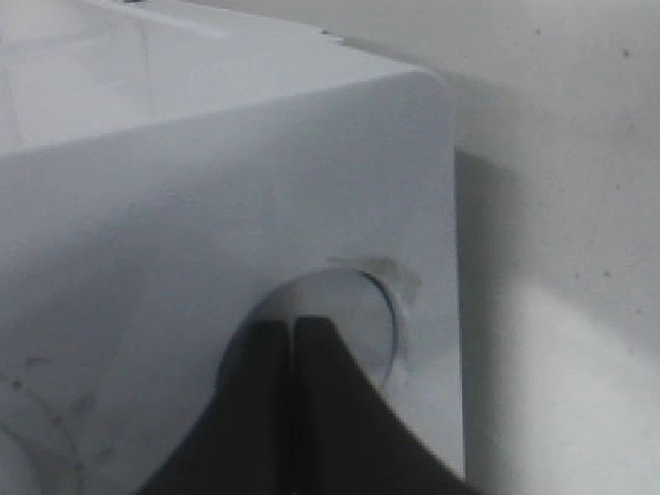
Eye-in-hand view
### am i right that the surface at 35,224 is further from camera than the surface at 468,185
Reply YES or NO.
NO.

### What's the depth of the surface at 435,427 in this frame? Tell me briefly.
Roughly 14.1 centimetres from the viewpoint.

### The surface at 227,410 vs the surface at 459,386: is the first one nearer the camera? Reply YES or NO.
YES.

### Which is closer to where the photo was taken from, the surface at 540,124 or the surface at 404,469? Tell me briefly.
That's the surface at 404,469.

